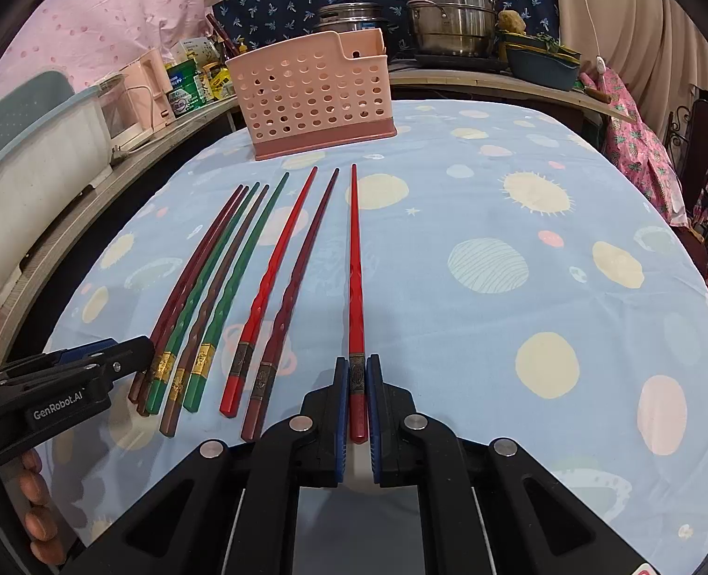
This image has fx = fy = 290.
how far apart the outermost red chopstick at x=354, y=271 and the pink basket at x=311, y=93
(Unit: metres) roughly 0.245 m
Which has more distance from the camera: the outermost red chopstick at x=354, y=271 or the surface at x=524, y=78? the surface at x=524, y=78
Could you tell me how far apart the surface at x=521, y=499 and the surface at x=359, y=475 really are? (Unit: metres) roughly 0.071 m
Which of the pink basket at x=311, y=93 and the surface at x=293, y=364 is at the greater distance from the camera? the pink basket at x=311, y=93
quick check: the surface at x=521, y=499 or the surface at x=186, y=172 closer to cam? the surface at x=521, y=499
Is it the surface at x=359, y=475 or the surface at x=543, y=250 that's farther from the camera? the surface at x=543, y=250
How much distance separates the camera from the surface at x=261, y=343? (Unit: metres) roughly 0.148 m
